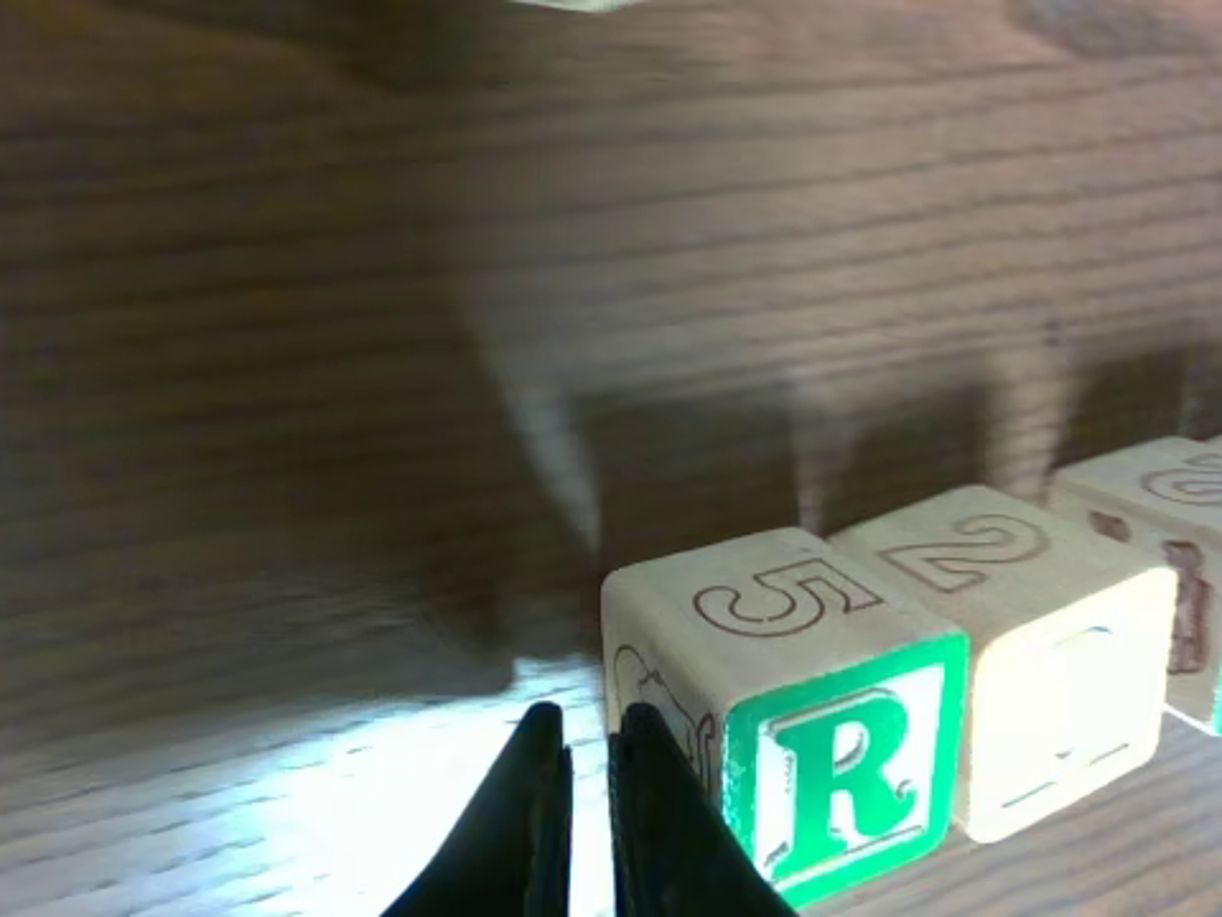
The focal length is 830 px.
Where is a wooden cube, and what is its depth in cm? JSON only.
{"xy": [795, 666], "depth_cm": 8.2}
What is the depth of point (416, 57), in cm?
7.8
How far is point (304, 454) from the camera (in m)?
0.085
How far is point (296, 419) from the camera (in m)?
0.084
